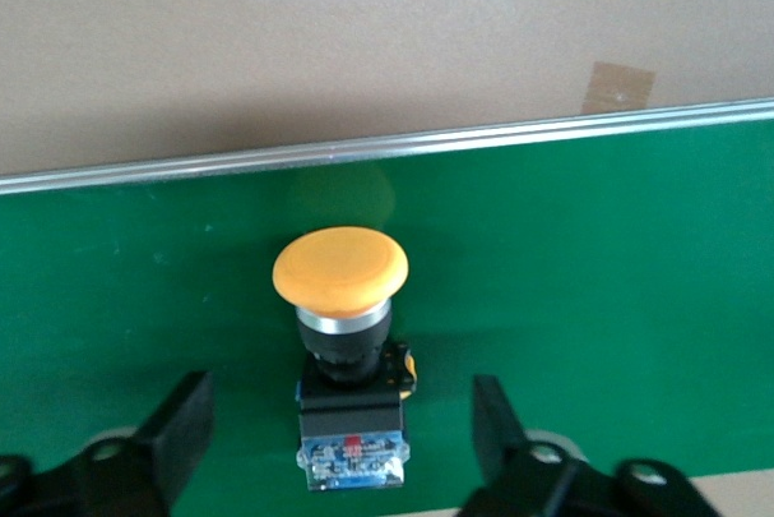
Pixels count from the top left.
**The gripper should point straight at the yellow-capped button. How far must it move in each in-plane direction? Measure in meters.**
0.002m to the left / 0.044m up

